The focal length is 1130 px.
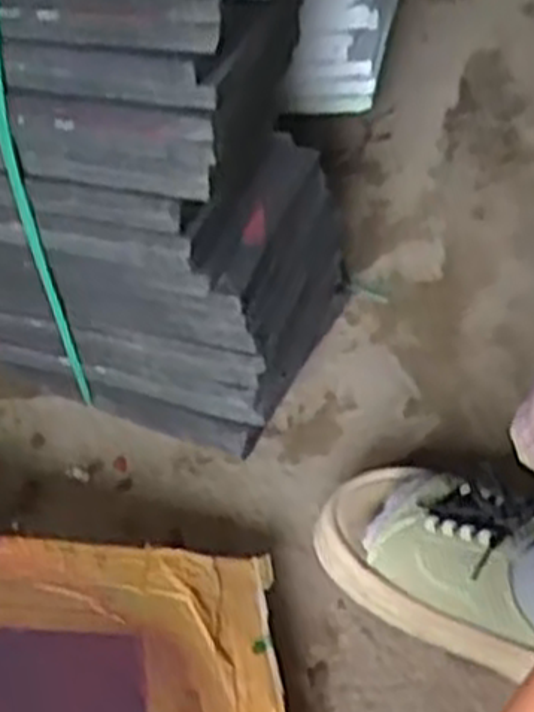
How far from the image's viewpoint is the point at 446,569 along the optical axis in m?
0.621

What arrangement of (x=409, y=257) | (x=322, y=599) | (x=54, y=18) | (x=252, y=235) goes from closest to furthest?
(x=54, y=18) → (x=322, y=599) → (x=252, y=235) → (x=409, y=257)

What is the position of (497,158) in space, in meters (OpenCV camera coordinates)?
(0.203, -0.172, 1.037)

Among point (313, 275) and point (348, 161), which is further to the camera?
point (348, 161)

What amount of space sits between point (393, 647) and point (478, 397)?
0.242 meters

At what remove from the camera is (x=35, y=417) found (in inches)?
31.75

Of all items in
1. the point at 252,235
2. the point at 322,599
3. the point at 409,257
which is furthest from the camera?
the point at 409,257

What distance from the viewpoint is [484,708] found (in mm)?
619

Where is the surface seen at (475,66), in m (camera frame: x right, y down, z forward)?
(0.205, -0.283, 1.167)

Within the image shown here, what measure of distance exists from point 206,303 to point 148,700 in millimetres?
243

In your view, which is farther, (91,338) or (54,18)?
(91,338)

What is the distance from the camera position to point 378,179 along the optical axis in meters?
1.025

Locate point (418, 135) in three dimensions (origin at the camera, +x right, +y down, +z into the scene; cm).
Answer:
(14.1, -20.4, 109.7)

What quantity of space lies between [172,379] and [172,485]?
0.236ft

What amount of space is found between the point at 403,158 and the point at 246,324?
0.428m

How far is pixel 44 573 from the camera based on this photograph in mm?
614

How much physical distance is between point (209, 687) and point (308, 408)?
10.50 inches

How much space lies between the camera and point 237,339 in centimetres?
70.2

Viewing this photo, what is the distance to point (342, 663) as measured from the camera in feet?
2.126

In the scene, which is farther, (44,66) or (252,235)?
(252,235)

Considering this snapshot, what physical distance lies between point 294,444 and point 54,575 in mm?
231

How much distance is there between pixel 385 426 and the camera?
795mm

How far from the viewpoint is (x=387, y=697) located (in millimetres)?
630
